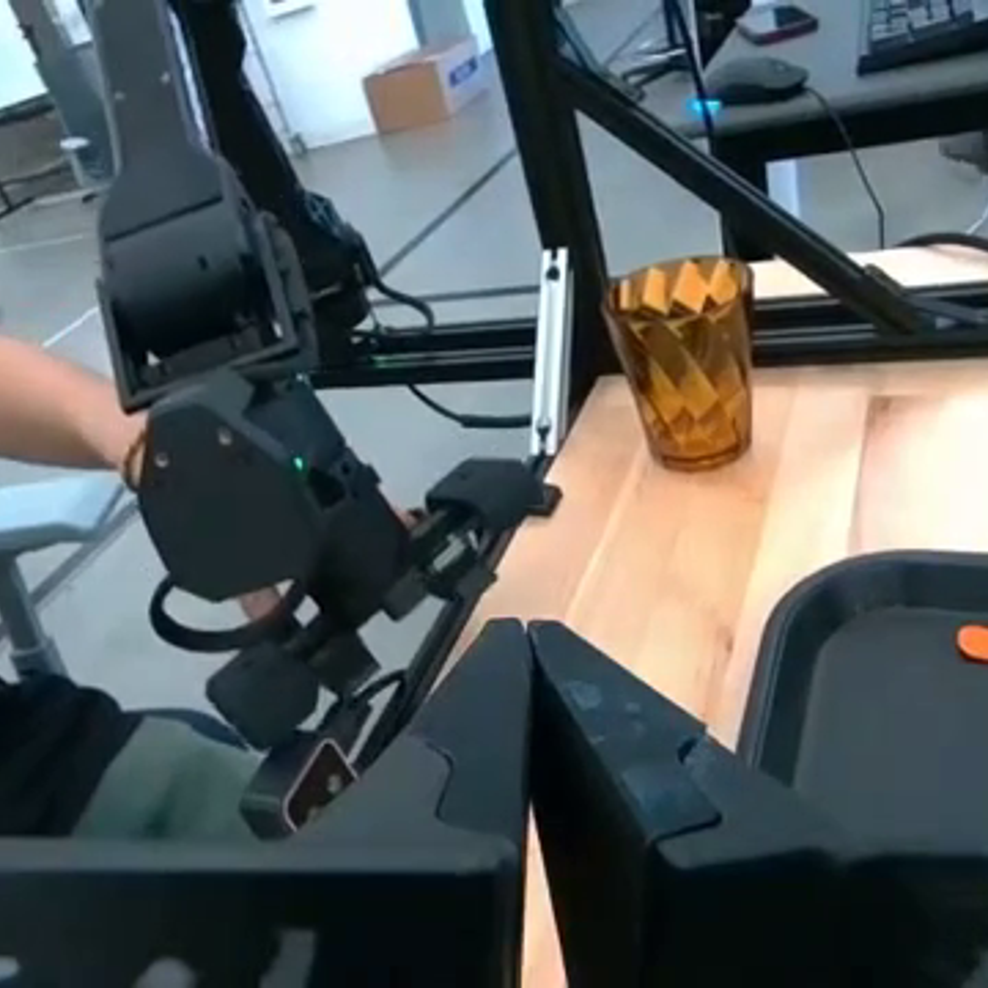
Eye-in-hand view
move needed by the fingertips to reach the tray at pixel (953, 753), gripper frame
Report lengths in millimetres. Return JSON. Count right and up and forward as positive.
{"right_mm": 200, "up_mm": -172, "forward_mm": 211}
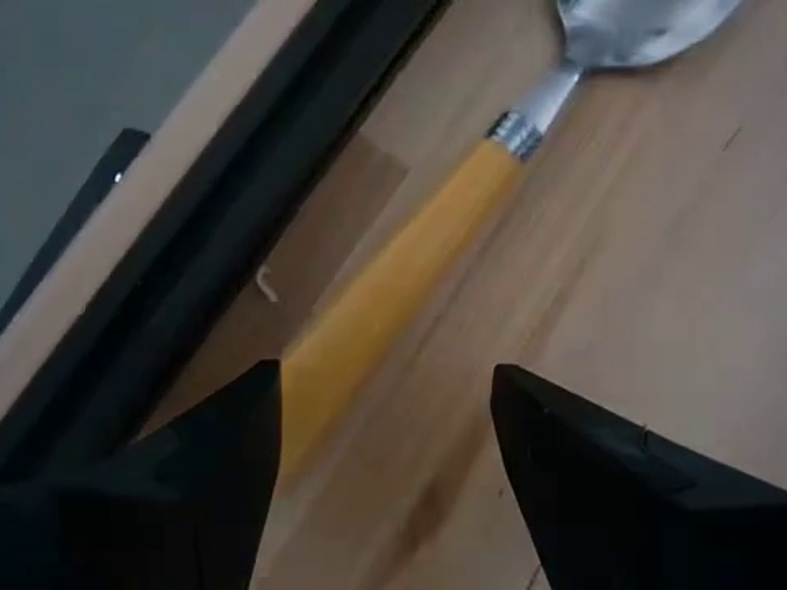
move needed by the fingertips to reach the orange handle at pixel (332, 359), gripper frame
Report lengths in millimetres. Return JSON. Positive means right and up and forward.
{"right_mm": -14, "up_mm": 10, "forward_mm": -5}
